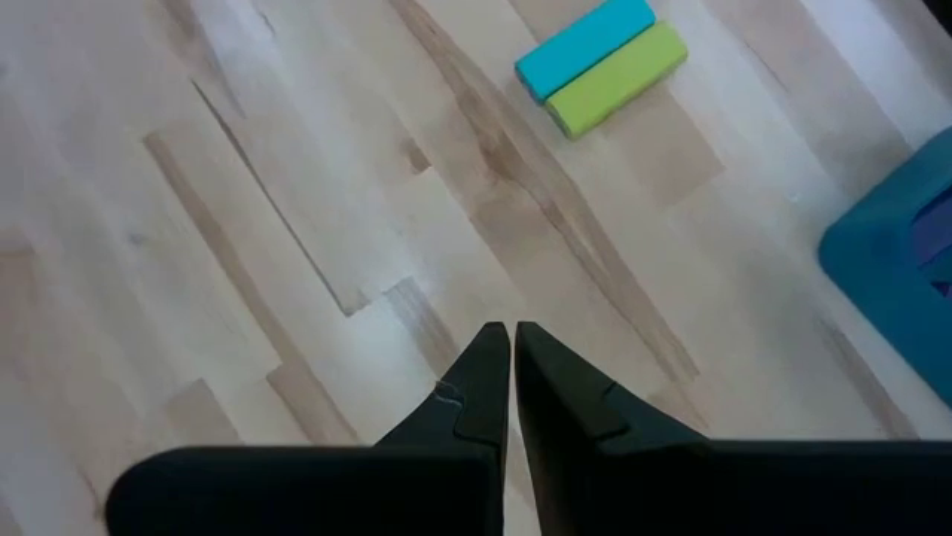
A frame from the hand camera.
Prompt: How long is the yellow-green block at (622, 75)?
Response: Around 7.9 centimetres

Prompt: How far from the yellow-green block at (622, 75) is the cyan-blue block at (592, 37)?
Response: Around 2.6 centimetres

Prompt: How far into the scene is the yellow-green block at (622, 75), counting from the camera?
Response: Around 25.4 centimetres

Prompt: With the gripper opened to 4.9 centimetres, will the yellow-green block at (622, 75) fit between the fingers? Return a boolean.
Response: True

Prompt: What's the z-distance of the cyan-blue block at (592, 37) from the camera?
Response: Around 25.6 centimetres

